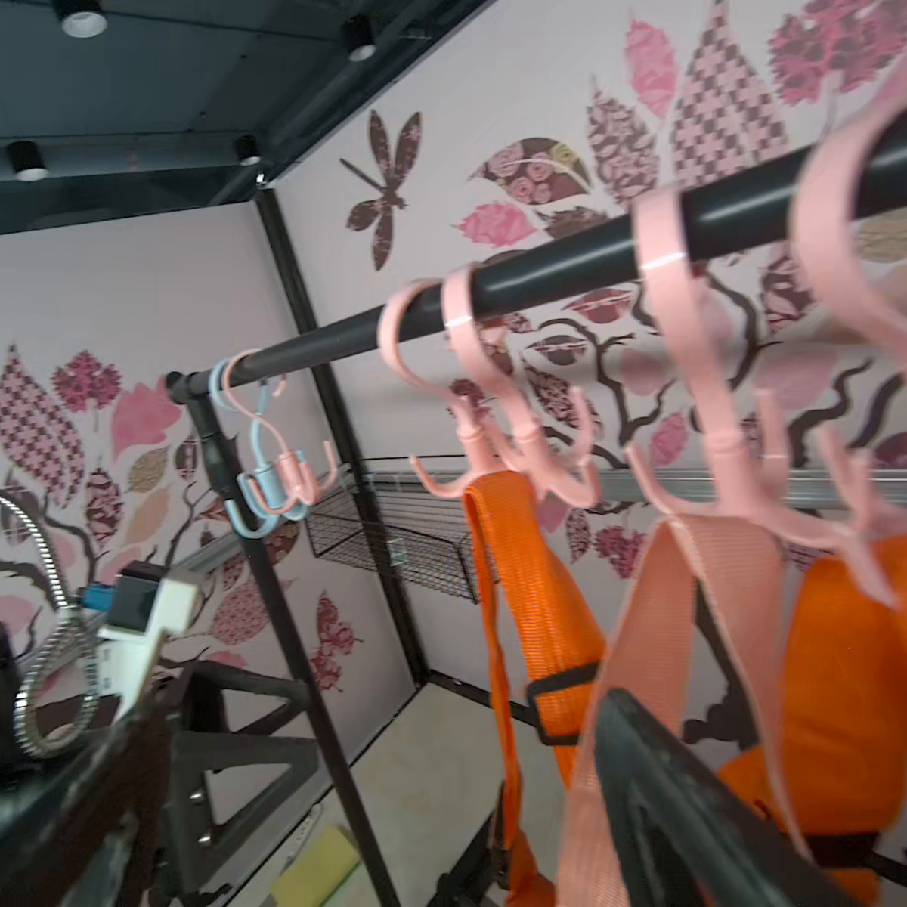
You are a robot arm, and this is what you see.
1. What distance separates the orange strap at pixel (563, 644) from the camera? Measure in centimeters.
Its depth is about 22.5 centimetres.
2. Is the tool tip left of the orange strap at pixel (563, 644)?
yep
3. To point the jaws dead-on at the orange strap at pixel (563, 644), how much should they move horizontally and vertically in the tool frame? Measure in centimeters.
It's 7.9 centimetres to the right and 9.0 centimetres down in the gripper's frame.
